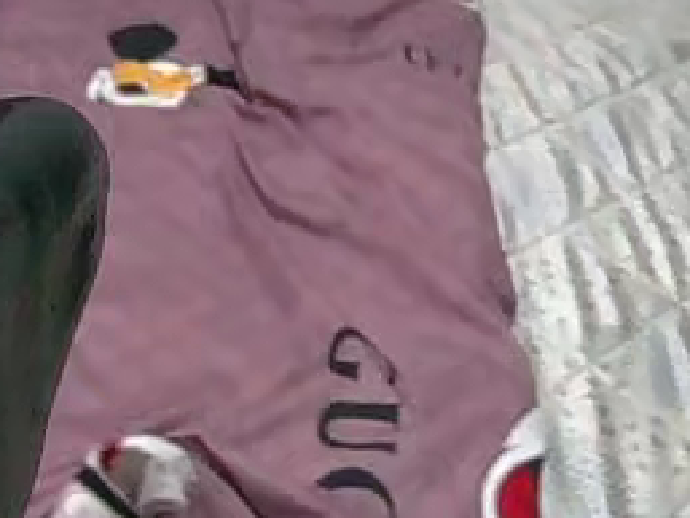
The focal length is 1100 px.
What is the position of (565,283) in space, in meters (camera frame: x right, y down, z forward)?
(0.144, 0.015, 0.723)

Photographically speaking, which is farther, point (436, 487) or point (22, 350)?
point (436, 487)

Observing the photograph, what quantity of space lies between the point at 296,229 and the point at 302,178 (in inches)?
2.04

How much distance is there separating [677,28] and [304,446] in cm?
65.8

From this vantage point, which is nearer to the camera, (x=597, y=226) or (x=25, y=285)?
(x=25, y=285)

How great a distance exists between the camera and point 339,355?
2.011 feet

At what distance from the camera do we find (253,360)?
2.019ft

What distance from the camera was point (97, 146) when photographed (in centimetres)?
10.5

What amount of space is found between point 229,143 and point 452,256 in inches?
7.43

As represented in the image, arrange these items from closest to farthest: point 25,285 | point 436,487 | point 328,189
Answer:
point 25,285 → point 436,487 → point 328,189

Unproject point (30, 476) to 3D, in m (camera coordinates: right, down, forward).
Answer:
(-0.026, 0.017, 0.093)

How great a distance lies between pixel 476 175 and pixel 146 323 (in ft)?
0.85

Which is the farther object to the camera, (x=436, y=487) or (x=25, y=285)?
(x=436, y=487)

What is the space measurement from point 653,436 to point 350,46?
40.0cm

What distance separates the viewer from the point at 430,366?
2.015 ft

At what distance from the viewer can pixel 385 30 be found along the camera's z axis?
0.90m

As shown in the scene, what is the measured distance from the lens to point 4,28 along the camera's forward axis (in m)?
0.87

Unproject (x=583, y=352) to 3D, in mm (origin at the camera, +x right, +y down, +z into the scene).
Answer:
(146, 56, 677)

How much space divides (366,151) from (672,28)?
17.05 inches

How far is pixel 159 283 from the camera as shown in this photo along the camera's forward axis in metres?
0.66

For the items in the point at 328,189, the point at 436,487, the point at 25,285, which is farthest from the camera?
the point at 328,189

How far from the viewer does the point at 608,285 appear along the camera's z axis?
0.72 m

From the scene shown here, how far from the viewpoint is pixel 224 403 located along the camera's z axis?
0.59 meters
